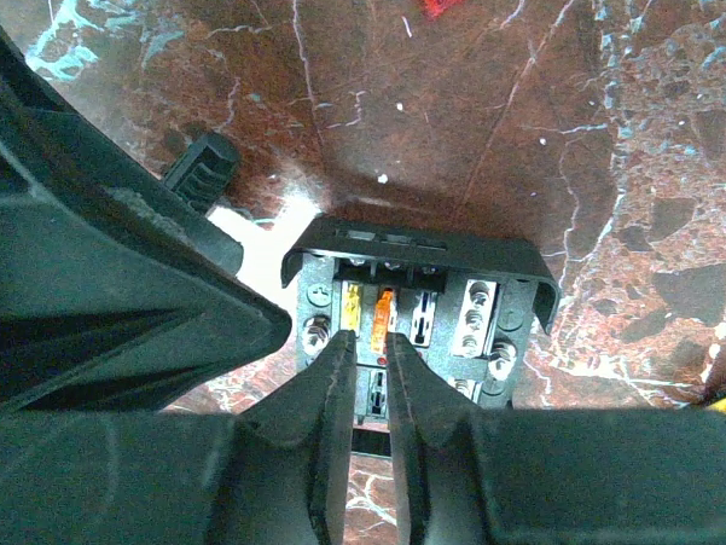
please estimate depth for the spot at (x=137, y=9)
I'd say 15.7 centimetres.
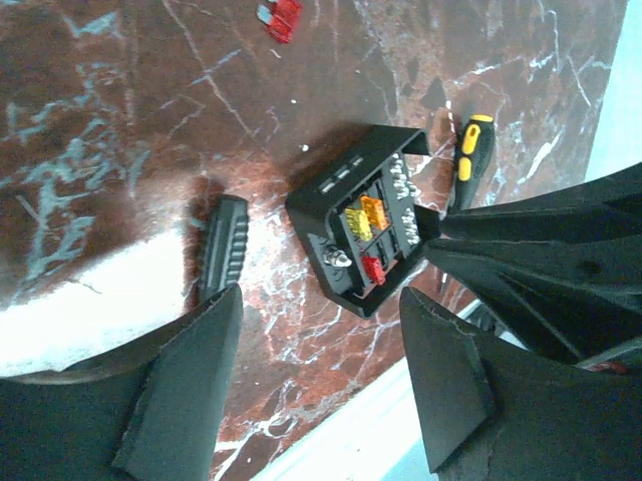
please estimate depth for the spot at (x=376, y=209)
I'd say 20.9 centimetres.
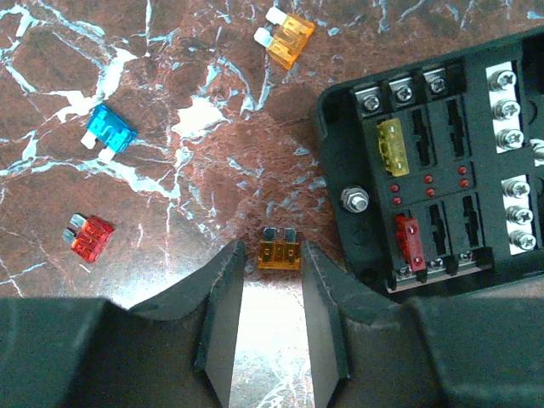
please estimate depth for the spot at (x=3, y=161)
I'd say 14.5 centimetres.
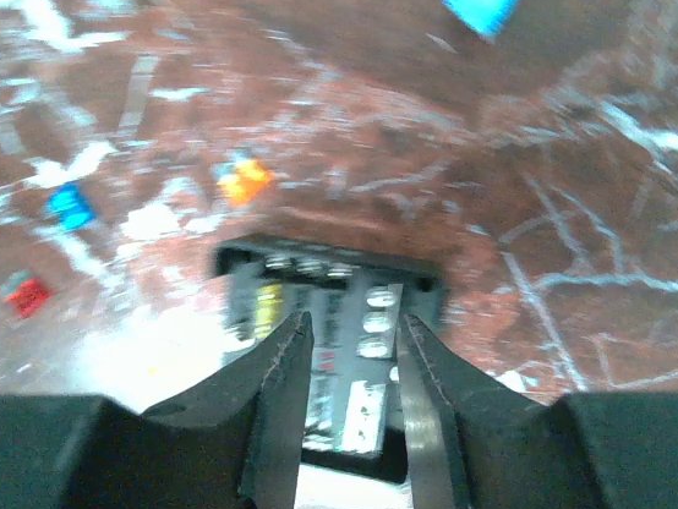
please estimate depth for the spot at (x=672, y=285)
I'd say 18.2 centimetres.
